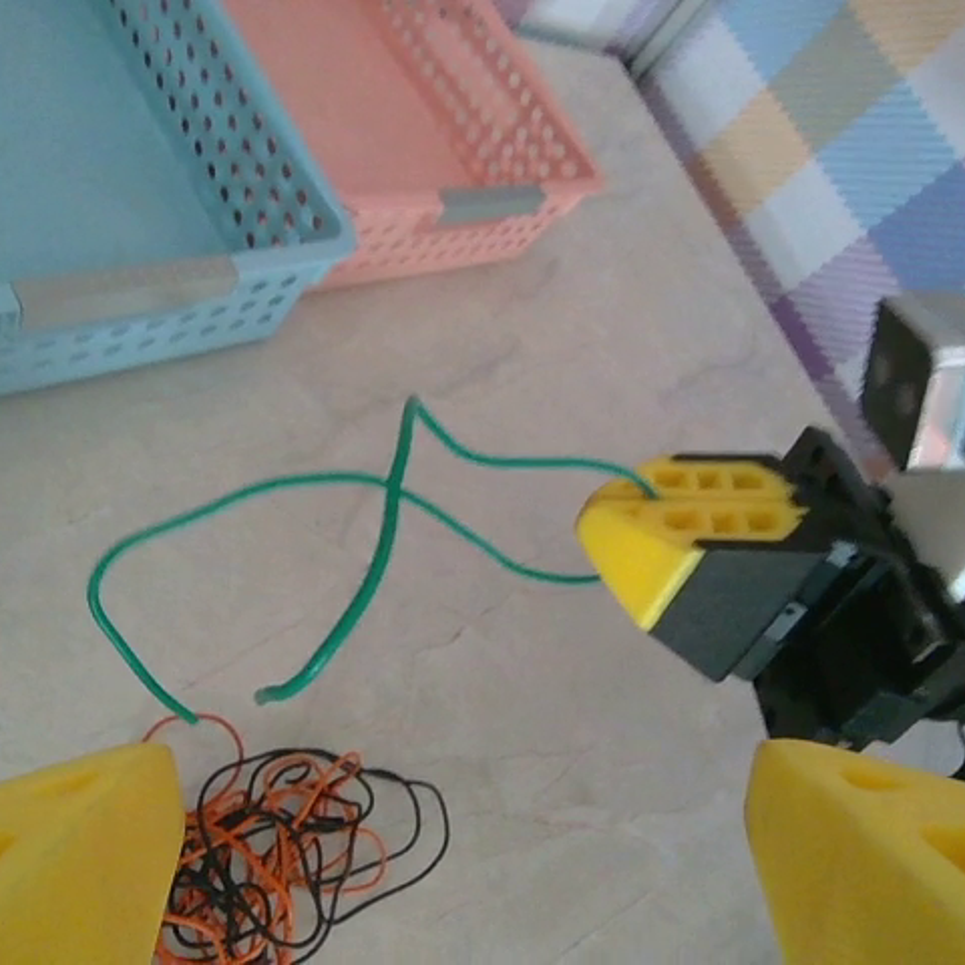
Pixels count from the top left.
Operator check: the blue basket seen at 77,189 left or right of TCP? Left.
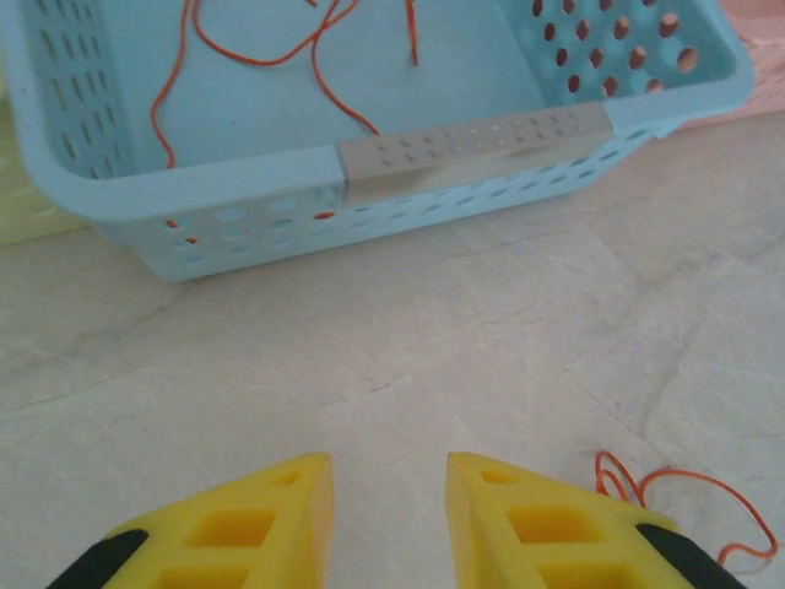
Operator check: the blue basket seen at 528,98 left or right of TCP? Right.
